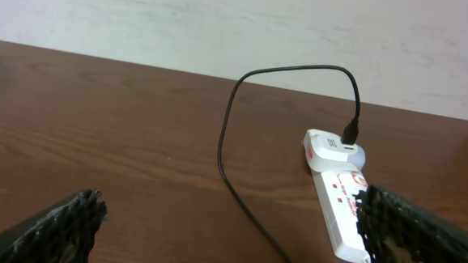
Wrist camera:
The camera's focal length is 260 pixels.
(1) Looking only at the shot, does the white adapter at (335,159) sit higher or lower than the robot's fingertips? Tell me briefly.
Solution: In the shot, the white adapter at (335,159) appears higher than the robot's fingertips.
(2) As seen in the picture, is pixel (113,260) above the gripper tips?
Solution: No.
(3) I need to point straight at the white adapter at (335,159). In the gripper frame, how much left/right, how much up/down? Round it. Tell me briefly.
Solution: You'd move 14 centimeters to the right and 11 centimeters down.
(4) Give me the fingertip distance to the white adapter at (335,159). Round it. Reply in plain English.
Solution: Straight-line range from the fingertips to the white adapter at (335,159): 27 centimeters.
